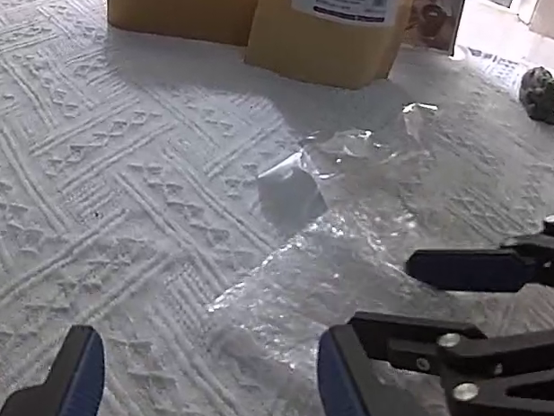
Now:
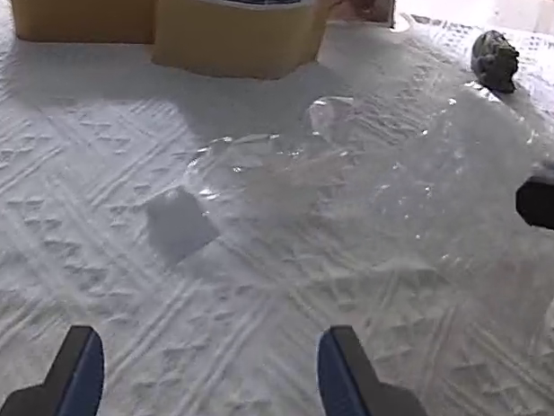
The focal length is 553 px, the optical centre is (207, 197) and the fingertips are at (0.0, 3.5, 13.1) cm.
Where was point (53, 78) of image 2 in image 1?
[153, 65]
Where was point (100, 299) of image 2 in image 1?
[226, 255]
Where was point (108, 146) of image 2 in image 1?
[214, 128]
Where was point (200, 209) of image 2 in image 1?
[315, 186]
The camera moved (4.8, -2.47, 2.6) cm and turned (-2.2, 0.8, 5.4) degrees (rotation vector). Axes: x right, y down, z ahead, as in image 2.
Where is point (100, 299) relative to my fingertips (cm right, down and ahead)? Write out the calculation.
In image 1: (226, 255)
Lens distortion: small
With the camera's turn undone = (226, 255) rotated by (2.2, -0.8, -5.4) degrees = (223, 232)
Parallax in x = 223 - 100 = 123 px
Pixels from centre = 223 - 207 = 16 px
Depth = (focal length × move right - pixels from centre × move ahead) / parallax = (553 × 4.8 - 16 × 2.6) / 123 = (2654.4 - 41.6) / 123 = 2612.8 / 123 = 21.2 cm
Right of the camera = (x - centre x) × depth / focal length = (100 - 207) × 21.2 / 553 = -4.1 cm
Down from the camera = (y - centre y) × depth / focal length = (299 - 197) × 21.2 / 553 = 3.9 cm
From the fingertips = (right, down, depth) - fingertips = (-4.1, 3.9, 21.2) - (0.0, 3.5, 13.1) = (-4.1, 0.4, 8.1) cm
If I closed now, would that point be between the fingertips? no
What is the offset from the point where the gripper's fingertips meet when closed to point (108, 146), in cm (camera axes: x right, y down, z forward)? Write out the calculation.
In image 1: (214, 128)
Lens distortion: small
With the camera's turn undone = (214, 128) rotated by (2.2, -0.8, -5.4) degrees = (199, 106)
Parallax in x = 199 - 108 = 91 px
Pixels from centre = 199 - 207 = -8 px
Depth = (focal length × move right - pixels from centre × move ahead) / parallax = (553 × 4.8 - (-8) × 2.6) / 91 = (2654.4 - (-20.8)) / 91 = 2675.2 / 91 = 29.4 cm
Right of the camera = (x - centre x) × depth / focal length = (108 - 207) × 29.4 / 553 = -5.3 cm
Down from the camera = (y - centre y) × depth / focal length = (146 - 197) × 29.4 / 553 = -2.7 cm
From the fingertips = (right, down, depth) - fingertips = (-5.3, -2.7, 29.4) - (0.0, 3.5, 13.1) = (-5.3, -6.2, 16.3) cm
If I closed now, would that point be between the fingertips? no
